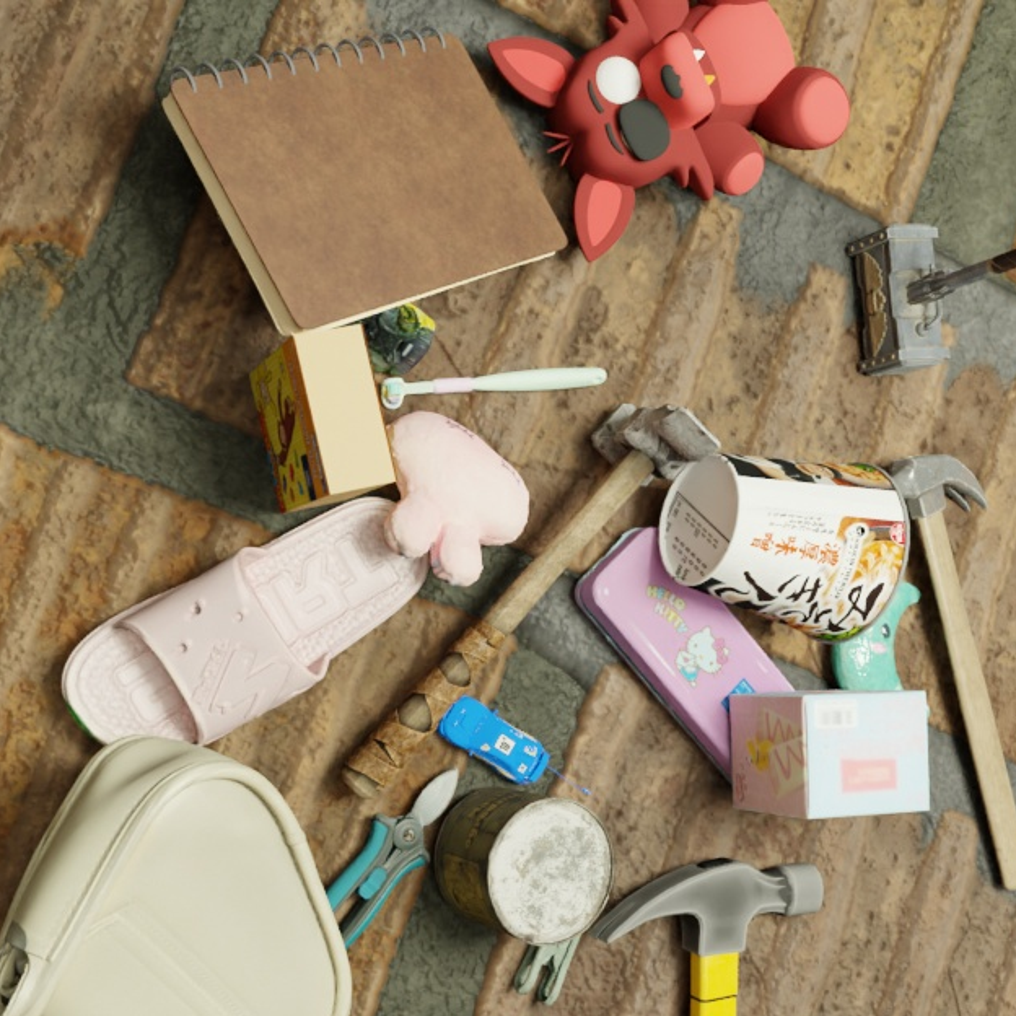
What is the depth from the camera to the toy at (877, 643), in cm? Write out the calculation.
Edge pixels: (901, 581), (901, 689)
Actual span parallel to the image plane ≈ 7.7 cm
Span in pixels = 689 - 581 = 108 px
Focal length ≈ 1490 px
Distance = focal length * actual span / span in pixels = 1490 * 7.7 / 108 = 106.2 cm
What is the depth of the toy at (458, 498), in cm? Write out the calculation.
Edge pixels: (455, 421), (456, 585)
Actual span parallel to the image plane ≈ 10.2 cm
Span in pixels = sqrt((456 - 455)^2 + (585 - 421)^2) = 164 px
Distance = focal length * actual span / span in pixels = 1490 * 10.2 / 164 = 92.7 cm
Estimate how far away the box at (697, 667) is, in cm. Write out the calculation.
Edge pixels: (574, 586), (731, 769)
Actual span parallel to the image plane ≈ 16.3 cm
Span in pixels = sqrt((731 - 574)^2 + (769 - 586)^2) = 241 px
Distance = focal length * actual span / span in pixels = 1490 * 16.3 / 241 = 100.8 cm
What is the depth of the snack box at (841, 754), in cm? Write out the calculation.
Edge pixels: (731, 757), (929, 753)
Actual span parallel to the image plane ≈ 12.8 cm
Span in pixels = sqrt((929 - 731)^2 + (757 - 753)^2) = 198 px
Distance = focal length * actual span / span in pixels = 1490 * 12.8 / 198 = 96.3 cm
